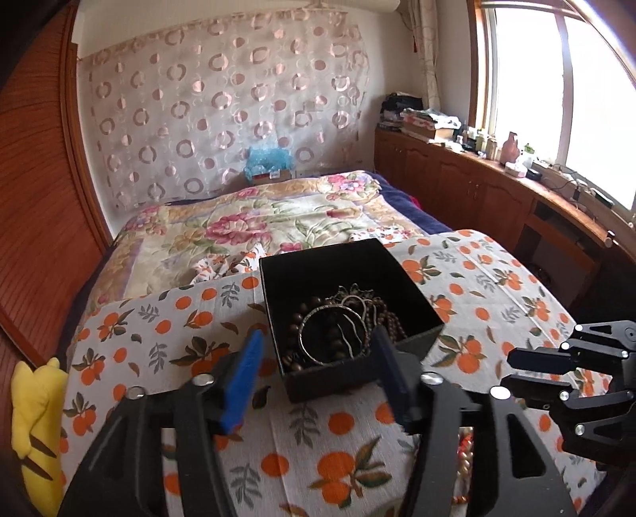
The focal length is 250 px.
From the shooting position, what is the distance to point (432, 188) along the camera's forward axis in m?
1.526

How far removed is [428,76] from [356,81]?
0.610m

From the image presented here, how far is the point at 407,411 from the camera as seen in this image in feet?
0.201

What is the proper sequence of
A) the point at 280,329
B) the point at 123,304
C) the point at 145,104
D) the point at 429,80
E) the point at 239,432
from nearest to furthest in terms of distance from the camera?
the point at 239,432, the point at 280,329, the point at 123,304, the point at 145,104, the point at 429,80

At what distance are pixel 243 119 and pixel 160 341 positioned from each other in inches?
73.11

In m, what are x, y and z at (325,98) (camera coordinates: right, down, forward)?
(0.062, -1.372, 1.607)

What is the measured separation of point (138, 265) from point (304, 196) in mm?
833

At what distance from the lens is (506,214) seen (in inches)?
39.81

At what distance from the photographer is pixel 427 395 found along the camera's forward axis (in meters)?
0.066

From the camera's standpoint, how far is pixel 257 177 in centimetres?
168.6

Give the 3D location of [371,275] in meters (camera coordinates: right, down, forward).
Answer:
(0.059, 0.005, 0.262)

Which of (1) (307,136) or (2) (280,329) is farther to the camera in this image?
(1) (307,136)

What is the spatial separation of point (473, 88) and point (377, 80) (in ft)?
2.741

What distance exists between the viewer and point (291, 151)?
1.839 m

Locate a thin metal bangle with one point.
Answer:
(333, 334)

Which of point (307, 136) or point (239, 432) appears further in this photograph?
point (307, 136)

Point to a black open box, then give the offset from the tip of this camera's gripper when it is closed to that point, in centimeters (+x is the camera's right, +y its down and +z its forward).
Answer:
(417, 344), offset (7.7, 2.2, 3.9)

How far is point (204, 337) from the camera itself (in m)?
0.229

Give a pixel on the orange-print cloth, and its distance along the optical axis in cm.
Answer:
(159, 330), 23.0 cm

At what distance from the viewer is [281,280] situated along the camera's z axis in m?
0.244
